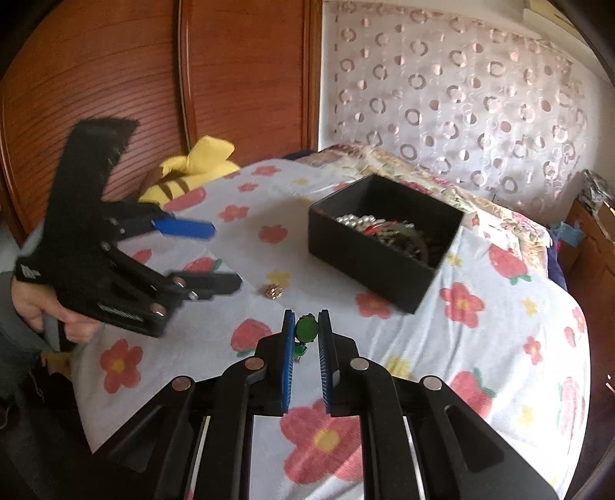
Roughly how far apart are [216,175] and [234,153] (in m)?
0.348

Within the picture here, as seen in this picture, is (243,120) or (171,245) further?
(243,120)

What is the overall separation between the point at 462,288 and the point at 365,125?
2.061m

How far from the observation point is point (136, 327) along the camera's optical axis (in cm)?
9.8

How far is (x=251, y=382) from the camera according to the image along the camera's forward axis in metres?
0.070

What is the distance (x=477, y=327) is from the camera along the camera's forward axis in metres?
0.176

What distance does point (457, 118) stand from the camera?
1.307 meters

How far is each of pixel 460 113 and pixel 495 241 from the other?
1.248 metres

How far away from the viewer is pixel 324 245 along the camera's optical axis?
0.738ft

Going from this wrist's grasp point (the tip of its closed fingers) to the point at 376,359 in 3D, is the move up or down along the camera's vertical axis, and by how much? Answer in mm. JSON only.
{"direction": "down", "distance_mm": 40}

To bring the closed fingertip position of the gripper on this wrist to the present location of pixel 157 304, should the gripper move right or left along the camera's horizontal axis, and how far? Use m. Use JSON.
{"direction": "left", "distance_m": 0.078}

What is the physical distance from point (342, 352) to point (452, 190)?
1.270m

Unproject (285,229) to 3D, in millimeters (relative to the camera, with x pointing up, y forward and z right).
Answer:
(35, 283, -25)

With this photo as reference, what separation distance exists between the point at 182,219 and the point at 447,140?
6.561 ft

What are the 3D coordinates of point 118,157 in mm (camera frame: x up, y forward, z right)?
(68, 110, -126)

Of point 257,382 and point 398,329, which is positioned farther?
point 398,329

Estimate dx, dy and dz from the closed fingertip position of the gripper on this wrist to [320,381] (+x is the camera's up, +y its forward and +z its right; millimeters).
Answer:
(-50, 23, 9)

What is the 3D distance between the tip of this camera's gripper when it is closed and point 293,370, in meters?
0.054

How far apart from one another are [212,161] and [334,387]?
706mm

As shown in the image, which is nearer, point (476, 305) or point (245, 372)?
point (245, 372)

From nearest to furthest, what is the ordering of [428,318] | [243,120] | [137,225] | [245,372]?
[245,372] → [137,225] → [428,318] → [243,120]

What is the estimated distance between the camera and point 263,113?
0.927 m

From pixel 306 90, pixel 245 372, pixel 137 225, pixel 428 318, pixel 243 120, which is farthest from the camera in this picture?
pixel 306 90

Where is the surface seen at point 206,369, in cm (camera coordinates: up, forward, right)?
(-8.3, 15.5, -7.6)

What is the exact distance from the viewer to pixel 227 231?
28.0 cm

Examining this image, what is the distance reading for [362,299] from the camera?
8.12 inches

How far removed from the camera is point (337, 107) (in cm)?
186.9
